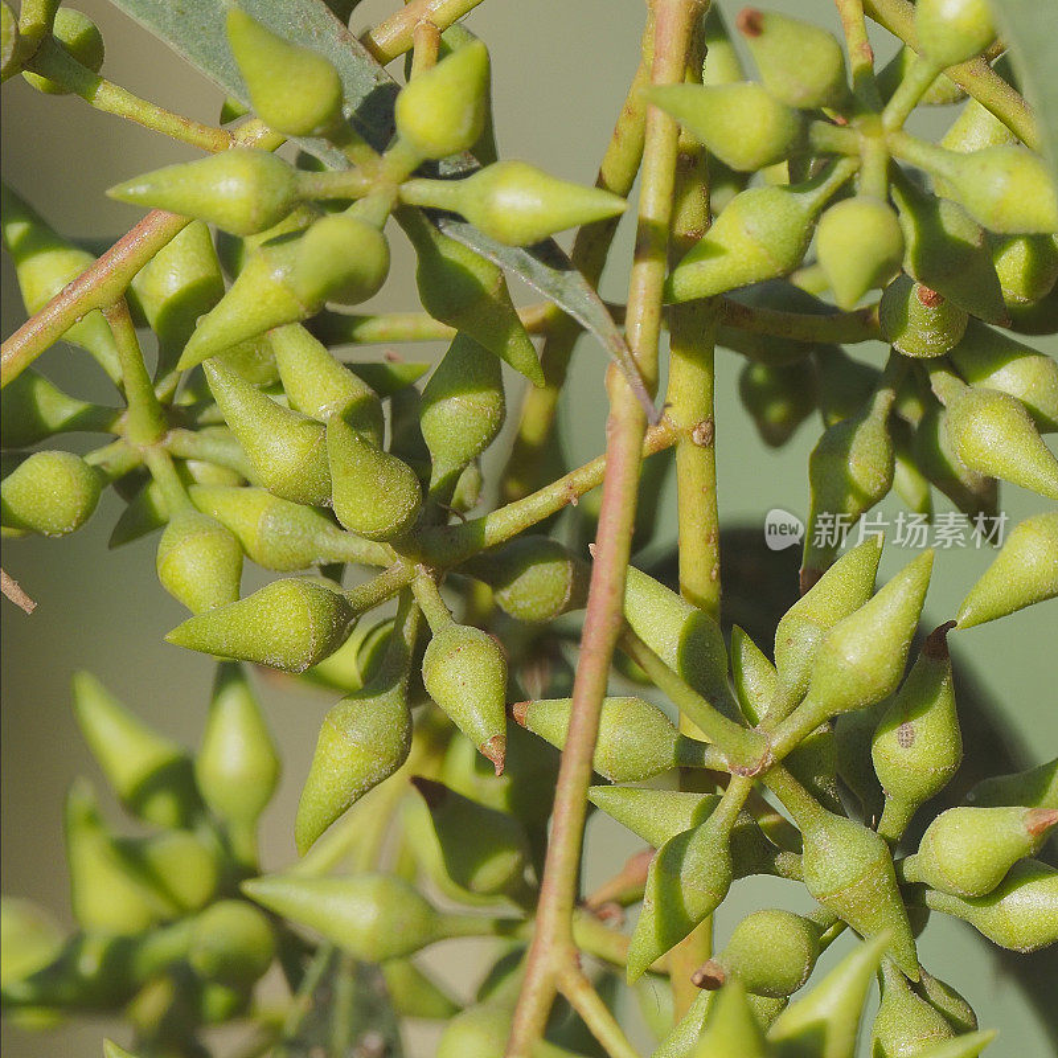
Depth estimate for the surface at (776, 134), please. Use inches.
4.5 in

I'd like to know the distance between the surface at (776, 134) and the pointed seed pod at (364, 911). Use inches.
2.2 in

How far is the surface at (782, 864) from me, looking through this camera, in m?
0.126 m

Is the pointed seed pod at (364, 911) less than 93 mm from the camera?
No

